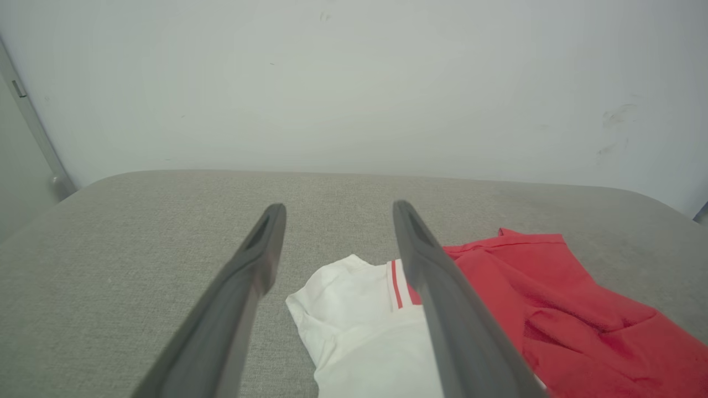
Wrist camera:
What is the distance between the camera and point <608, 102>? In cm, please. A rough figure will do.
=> 62 cm
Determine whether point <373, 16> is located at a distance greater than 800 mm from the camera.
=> Nope
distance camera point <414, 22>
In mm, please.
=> 528 mm
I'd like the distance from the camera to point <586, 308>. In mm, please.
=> 236 mm
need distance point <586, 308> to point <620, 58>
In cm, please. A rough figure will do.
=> 66 cm
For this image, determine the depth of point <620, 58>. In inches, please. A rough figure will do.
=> 23 in
